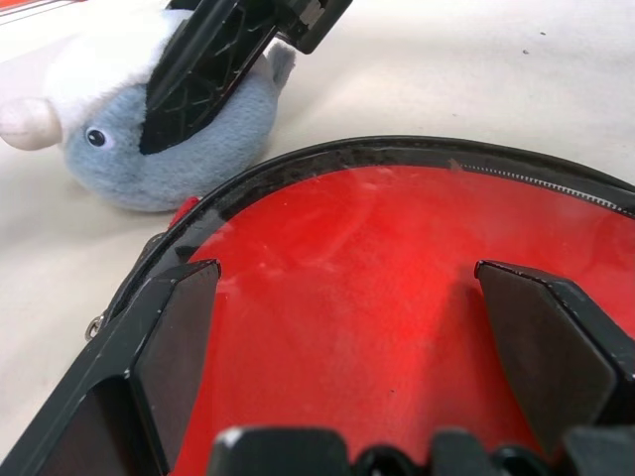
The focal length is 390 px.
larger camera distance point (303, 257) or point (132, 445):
Point (303, 257).
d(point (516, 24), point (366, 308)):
27.7 cm.
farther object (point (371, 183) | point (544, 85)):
Point (544, 85).
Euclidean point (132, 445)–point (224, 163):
11.2 cm.
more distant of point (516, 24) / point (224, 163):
Point (516, 24).
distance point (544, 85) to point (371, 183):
14.5 cm.
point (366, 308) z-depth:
10.9 cm.
